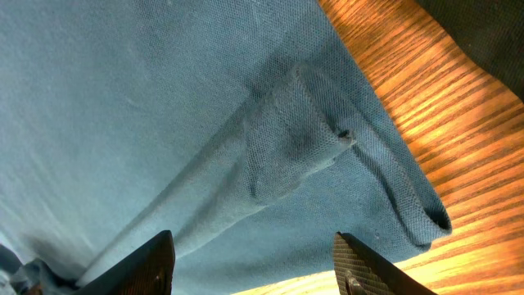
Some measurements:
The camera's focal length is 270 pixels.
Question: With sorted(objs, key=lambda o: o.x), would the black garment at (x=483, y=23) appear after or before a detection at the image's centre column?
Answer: After.

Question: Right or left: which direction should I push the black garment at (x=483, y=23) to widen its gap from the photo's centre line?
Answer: Right.

